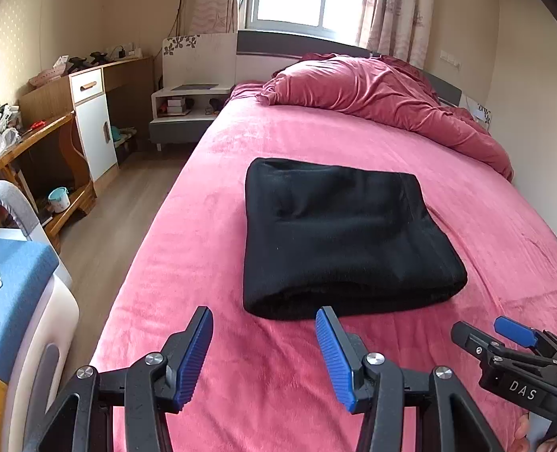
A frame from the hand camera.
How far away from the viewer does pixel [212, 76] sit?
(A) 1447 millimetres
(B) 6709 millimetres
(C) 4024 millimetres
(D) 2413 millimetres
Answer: A
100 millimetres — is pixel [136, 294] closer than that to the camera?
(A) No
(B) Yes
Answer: A
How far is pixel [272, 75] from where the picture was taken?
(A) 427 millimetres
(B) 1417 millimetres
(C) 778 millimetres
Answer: B
